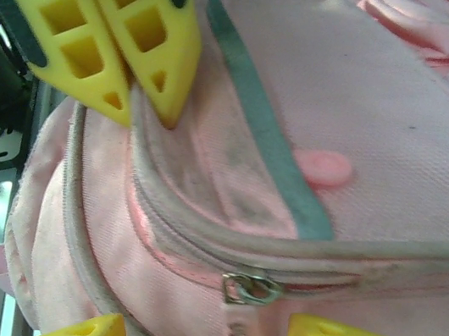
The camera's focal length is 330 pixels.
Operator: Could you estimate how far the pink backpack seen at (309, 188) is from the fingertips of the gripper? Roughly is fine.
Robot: roughly 5 centimetres
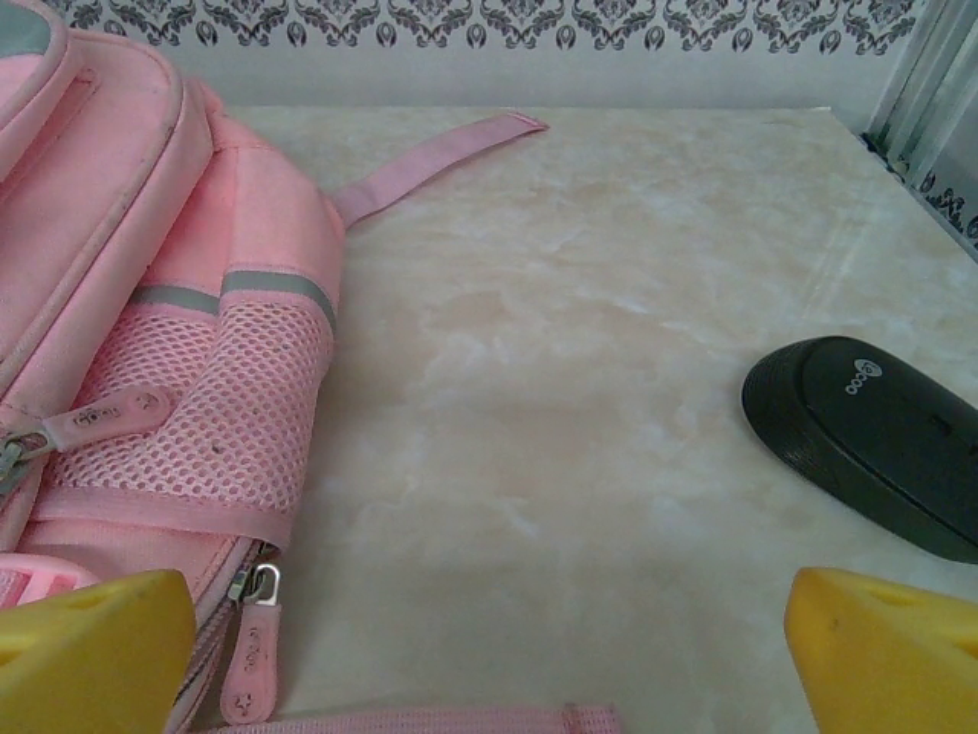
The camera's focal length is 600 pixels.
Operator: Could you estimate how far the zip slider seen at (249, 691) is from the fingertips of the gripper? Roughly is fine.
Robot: roughly 10 centimetres
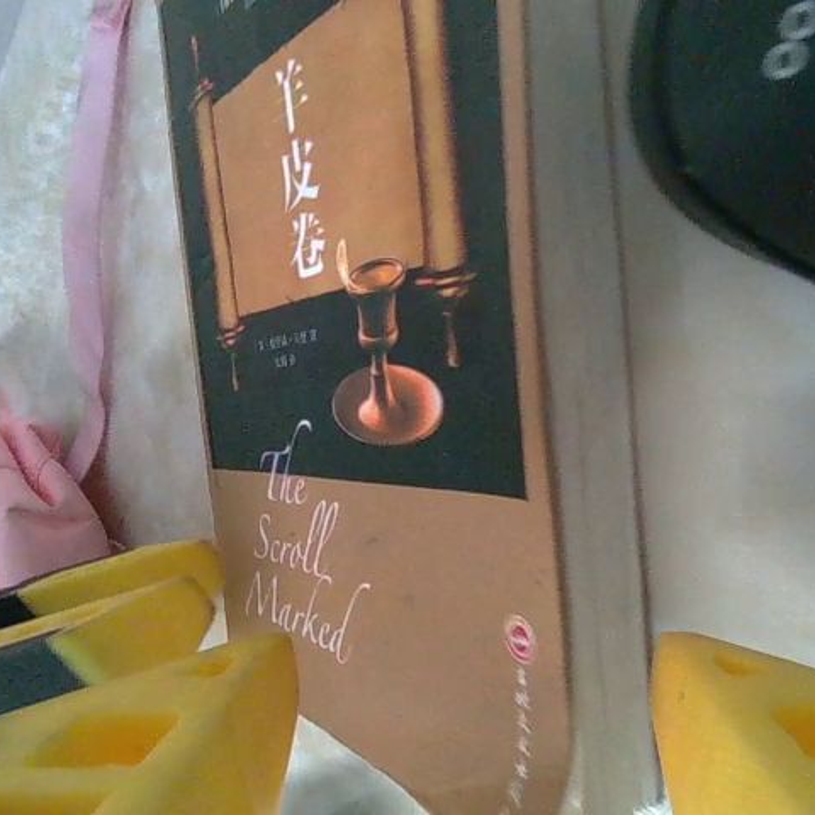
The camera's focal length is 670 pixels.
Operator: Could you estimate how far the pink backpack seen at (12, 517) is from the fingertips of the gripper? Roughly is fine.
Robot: roughly 27 centimetres
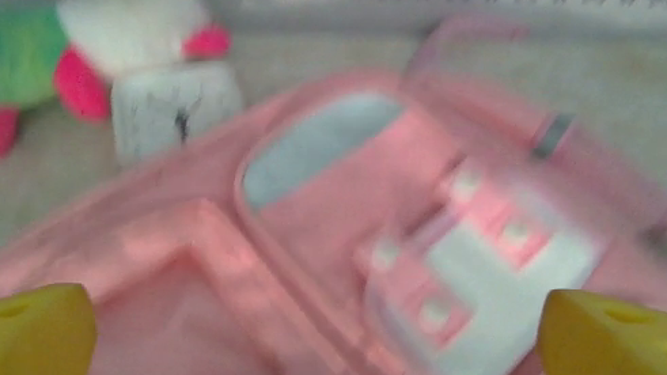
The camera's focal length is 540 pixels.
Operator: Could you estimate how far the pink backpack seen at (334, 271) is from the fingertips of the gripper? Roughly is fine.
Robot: roughly 15 centimetres
